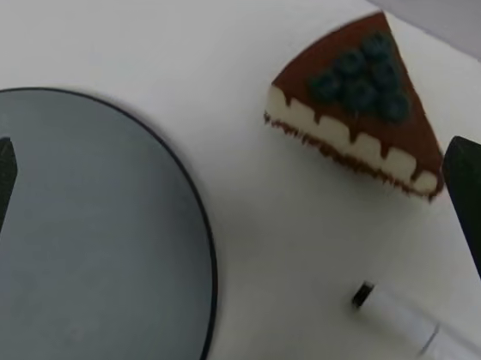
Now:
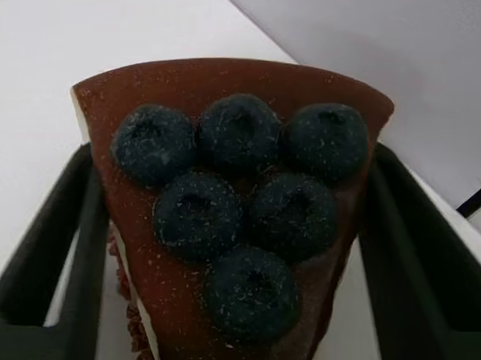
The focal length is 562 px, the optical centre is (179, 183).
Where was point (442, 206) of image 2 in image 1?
[474, 74]
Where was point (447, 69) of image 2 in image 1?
[460, 7]
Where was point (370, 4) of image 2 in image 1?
out of view
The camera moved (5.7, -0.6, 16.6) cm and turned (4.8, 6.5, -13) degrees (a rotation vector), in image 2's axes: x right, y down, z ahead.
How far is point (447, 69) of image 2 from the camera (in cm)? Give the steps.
In image 1: (460, 7)
Lens distortion: small
Corrected for the turn = (460, 7) rotated by (-4.8, -6.5, 13) degrees = (405, 120)
Parallax in y = 120 - 69 = 51 px
Pixels from centre = 120 - 183 = -63 px
Depth = (focal length * move down - pixels from centre * move ahead) / parallax = (562 * (-0.6) - (-63) * 16.6) / 51 = (-337.2 - (-1045.8)) / 51 = 708.6 / 51 = 13.9 cm
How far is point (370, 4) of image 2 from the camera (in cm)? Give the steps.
In image 1: out of view, so can't triangulate
Estimated depth ≈ 14.5 cm
